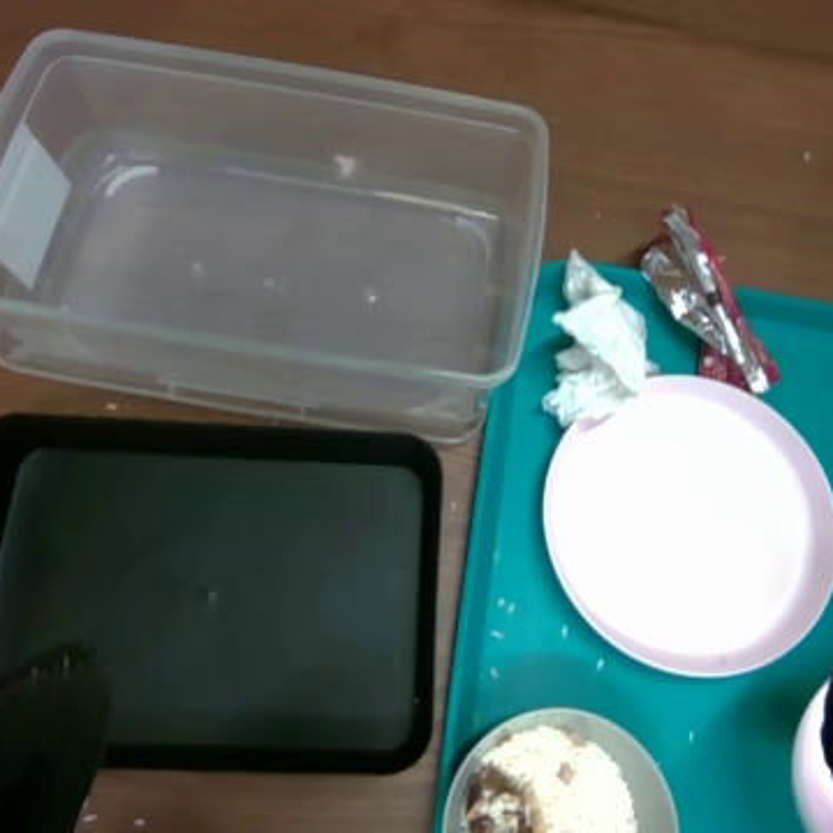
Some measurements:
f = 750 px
- Question for the scene: gripper goes 80 cm ahead in its facing direction — is the pale pink plate at x=690, y=507 still beyond it? Reply YES or NO.
- NO.
- Could you tell me how far to the left or right the pale pink plate at x=690, y=507 is from the fingers? Measure in centimetres.
- Roughly 14.1 cm to the right.
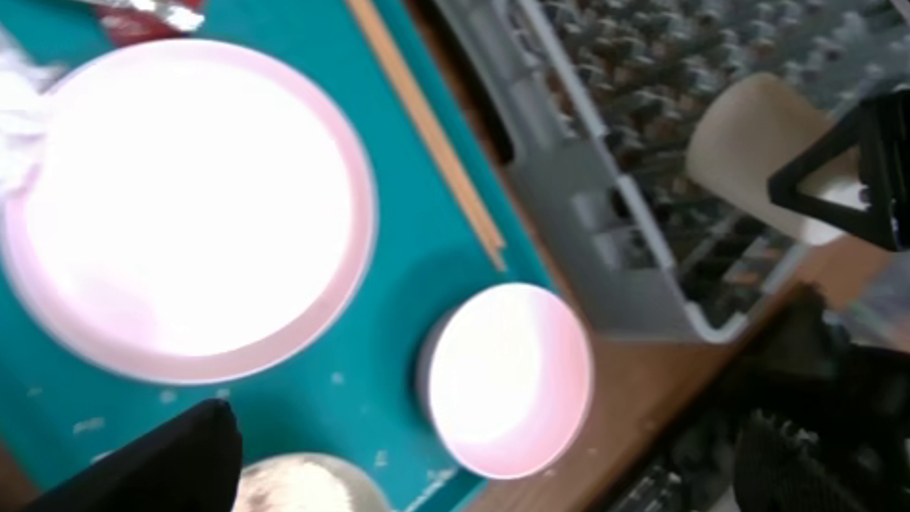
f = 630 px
- Question for the scene: gripper goes 13 cm ahead in its facing direction — is the pale pink plate at x=187, y=228 still beyond it? Reply YES or NO.
- YES.
- Could you tell me how far to the left or right the pale pink plate at x=187, y=228 is from the fingers? Measure in centimetres.
- Roughly 16.9 cm to the left.
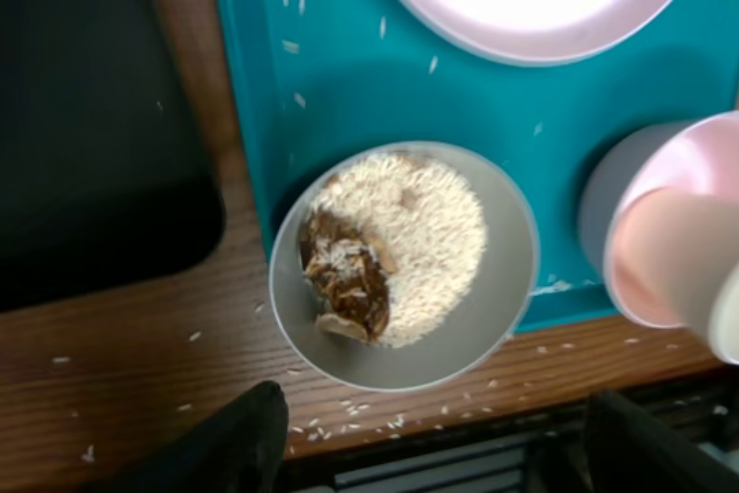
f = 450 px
- Question for the scene: gripper goes 32 cm ahead in its facing direction — is the pale pink plate at x=526, y=33 still beyond it? Reply YES or NO.
- NO.
- Could you tell me how far to the left or right the pale pink plate at x=526, y=33 is from the fingers? Measure in centimetres.
- Roughly 4.2 cm to the right.
